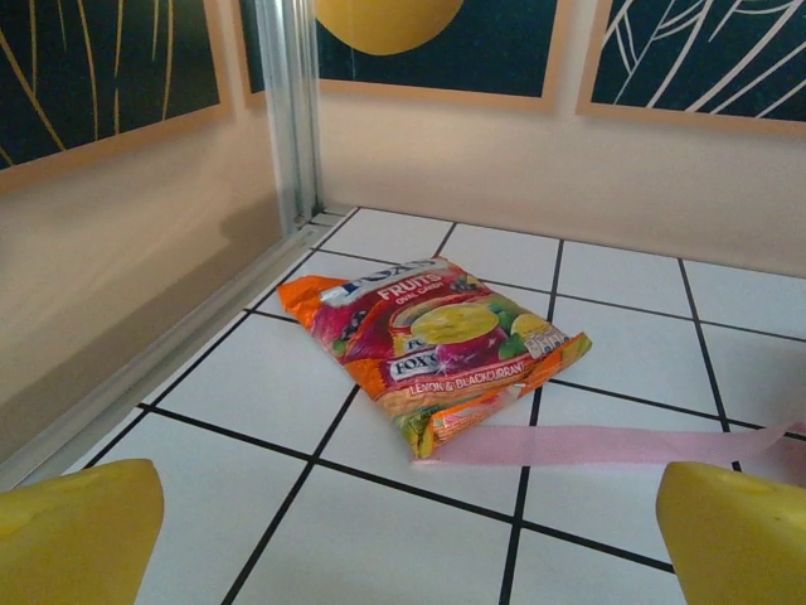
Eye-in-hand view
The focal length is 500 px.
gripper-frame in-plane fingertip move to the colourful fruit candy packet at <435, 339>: 1.6cm to the right and 6.5cm down.
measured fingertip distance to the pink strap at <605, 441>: 19.8cm.
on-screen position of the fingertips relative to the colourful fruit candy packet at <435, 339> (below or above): Below.
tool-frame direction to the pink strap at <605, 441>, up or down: Down.
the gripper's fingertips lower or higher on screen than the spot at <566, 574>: Higher.
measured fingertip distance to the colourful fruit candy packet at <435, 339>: 18.0cm.
